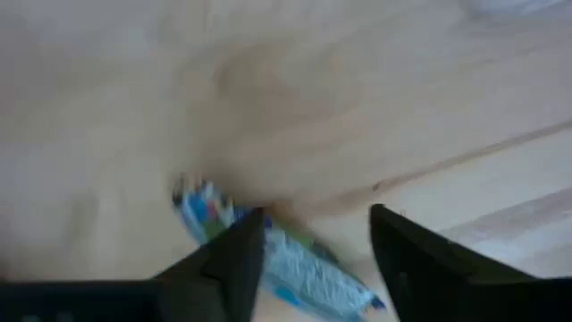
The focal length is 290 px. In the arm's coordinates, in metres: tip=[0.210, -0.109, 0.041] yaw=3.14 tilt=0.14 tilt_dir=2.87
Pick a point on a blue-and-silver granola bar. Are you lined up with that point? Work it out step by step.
Blue-and-silver granola bar: at (295, 268)
Where the gripper would land: (292, 159)
Gap right in the picture ~ -0.003 m
Gap up in the picture ~ -0.052 m
Picture right, in the arm's axes = (cos(yaw), sin(yaw)) = (cos(3.14), sin(3.14)) = (-1.000, 0.002)
Picture up, in the arm's axes = (-sin(yaw), cos(yaw)) = (-0.002, -1.000)
Move = gap right * picture right + gap up * picture up = -0.003 * (-1.000, 0.002) + (-0.052) * (-0.002, -1.000) = (0.003, 0.052) m
New position = tip + move = (0.210, -0.109) + (0.003, 0.052) = (0.213, -0.057) m
Distance to move = sqrt(0.003**2 + 0.052**2) = 0.052 m
Lined up (within 0.02 m)? 0.052 >= 0.02, so no
